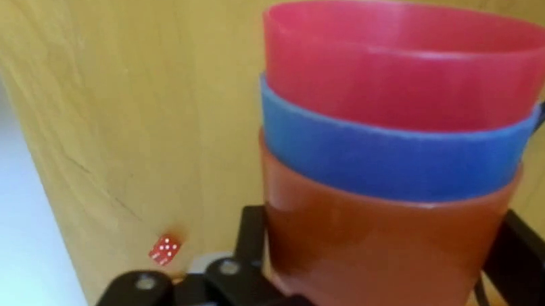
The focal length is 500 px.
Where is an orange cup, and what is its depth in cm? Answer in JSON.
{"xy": [381, 260], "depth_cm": 12.7}
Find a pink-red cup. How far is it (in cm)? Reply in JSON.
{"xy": [395, 88], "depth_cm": 10.3}
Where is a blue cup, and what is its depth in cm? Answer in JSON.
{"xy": [395, 159], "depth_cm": 11.1}
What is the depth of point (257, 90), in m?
0.252
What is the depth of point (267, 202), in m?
0.145
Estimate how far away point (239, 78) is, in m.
0.252
